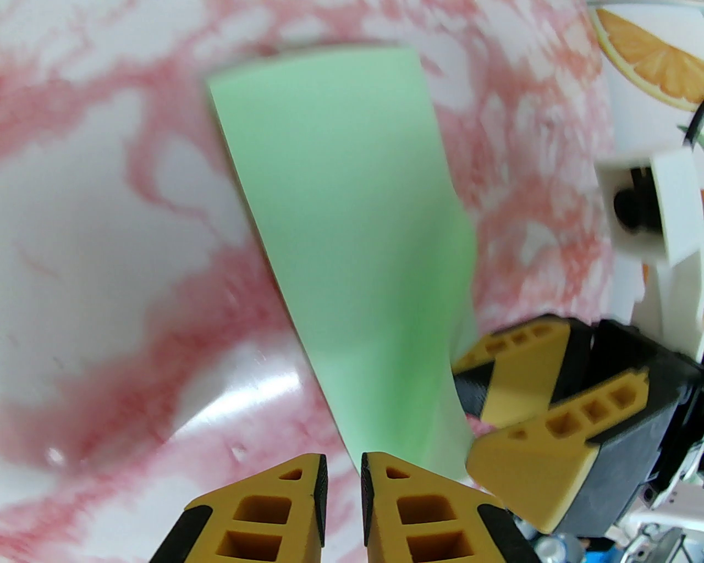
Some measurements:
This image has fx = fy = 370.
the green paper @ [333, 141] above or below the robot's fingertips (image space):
above
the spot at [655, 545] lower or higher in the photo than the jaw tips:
lower
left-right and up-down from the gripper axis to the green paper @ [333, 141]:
right 0.5 cm and up 7.1 cm
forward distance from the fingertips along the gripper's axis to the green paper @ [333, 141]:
6.6 cm
